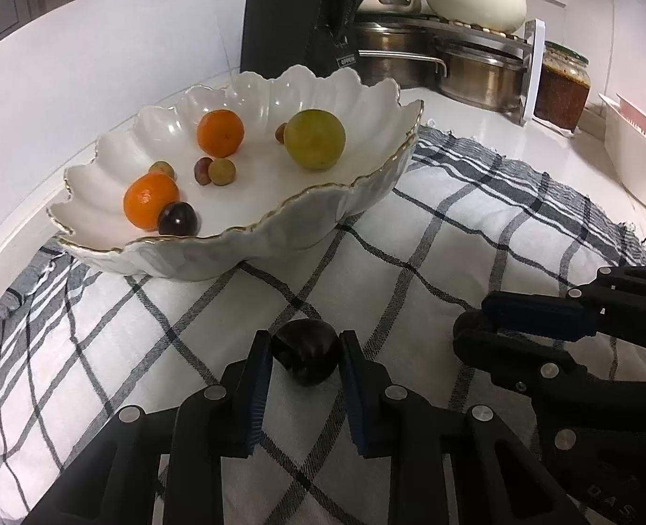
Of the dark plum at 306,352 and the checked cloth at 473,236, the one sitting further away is the checked cloth.
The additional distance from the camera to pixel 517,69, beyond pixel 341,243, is 4 in.
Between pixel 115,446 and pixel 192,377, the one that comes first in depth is pixel 115,446.
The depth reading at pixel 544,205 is 8 in.
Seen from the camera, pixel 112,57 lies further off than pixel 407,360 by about 3 in.
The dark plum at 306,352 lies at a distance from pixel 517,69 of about 19 in.
